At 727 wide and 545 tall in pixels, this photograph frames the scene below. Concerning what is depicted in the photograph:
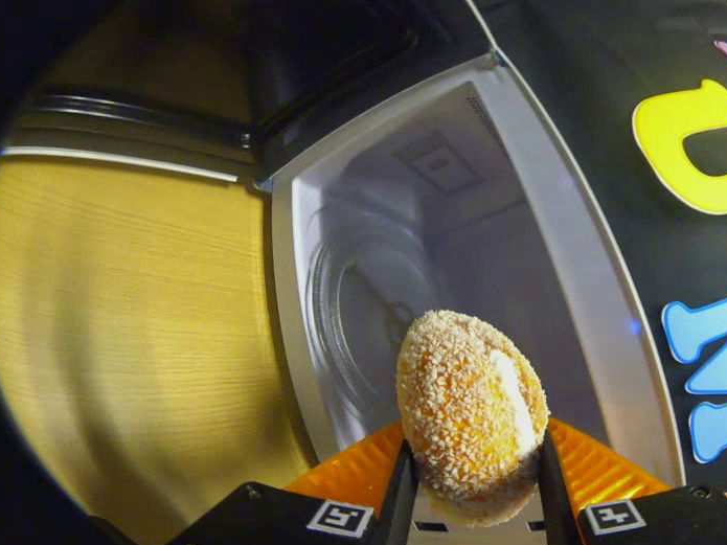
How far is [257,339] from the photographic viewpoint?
0.250m

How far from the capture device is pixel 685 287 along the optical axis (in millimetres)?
313

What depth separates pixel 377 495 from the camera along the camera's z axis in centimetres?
7.8

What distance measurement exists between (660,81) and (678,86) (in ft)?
0.121

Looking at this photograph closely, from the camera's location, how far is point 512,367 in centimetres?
10.5

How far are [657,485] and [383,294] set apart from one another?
0.273 meters

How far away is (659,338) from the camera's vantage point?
33.6 centimetres

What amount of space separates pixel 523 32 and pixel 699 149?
437 millimetres

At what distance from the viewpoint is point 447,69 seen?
0.608 feet

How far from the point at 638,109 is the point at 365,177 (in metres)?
0.497

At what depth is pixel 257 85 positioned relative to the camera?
18.2 centimetres

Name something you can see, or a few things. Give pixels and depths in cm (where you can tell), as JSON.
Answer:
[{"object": "crumb-coated round bun", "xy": [470, 413], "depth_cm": 9.8}, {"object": "glass turntable", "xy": [348, 309]}]

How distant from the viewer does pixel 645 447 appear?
0.083m

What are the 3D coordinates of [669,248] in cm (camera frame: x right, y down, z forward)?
(43.8, -4.7, 33.3)

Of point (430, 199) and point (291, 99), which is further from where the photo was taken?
point (430, 199)

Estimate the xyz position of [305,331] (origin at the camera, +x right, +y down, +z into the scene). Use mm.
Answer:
(-43, 46, 234)

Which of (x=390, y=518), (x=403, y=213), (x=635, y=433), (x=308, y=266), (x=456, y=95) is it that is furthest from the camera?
(x=403, y=213)

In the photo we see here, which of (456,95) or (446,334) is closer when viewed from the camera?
(446,334)
